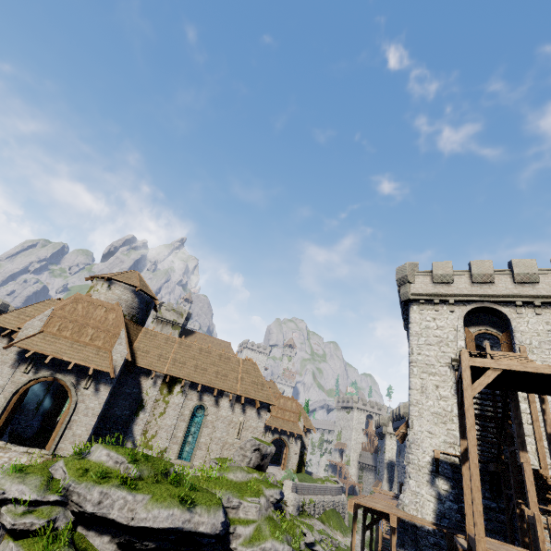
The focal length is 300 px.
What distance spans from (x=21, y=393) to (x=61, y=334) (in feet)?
12.3

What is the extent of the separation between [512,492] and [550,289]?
44.7 feet

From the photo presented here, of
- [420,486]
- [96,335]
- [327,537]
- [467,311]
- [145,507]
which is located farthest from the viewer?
[327,537]

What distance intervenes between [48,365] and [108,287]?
25.1 feet

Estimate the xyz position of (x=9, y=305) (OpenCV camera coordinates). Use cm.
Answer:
(-4493, 515, 4920)

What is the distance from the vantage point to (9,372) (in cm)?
1737

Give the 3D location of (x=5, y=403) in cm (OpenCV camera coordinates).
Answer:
(-1539, 730, 1663)

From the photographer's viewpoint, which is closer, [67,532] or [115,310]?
[67,532]

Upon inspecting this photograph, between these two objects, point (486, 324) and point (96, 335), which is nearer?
point (96, 335)

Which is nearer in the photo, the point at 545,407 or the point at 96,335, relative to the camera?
the point at 545,407

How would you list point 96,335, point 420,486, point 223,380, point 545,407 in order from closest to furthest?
point 545,407
point 420,486
point 96,335
point 223,380

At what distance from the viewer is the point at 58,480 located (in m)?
12.7

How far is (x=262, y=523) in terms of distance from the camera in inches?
649

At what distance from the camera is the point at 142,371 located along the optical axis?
22616 millimetres

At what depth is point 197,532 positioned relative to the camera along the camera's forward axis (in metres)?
13.3

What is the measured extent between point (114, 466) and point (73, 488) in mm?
1778

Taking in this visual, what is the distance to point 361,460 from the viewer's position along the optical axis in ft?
254

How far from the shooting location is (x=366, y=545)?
34.3 m

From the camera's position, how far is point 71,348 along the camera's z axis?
737 inches

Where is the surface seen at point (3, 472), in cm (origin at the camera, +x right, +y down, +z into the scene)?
(-1104, 801, 1189)

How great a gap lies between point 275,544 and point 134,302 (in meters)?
19.1

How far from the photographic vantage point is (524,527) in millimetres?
12597

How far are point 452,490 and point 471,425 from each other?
10.1m
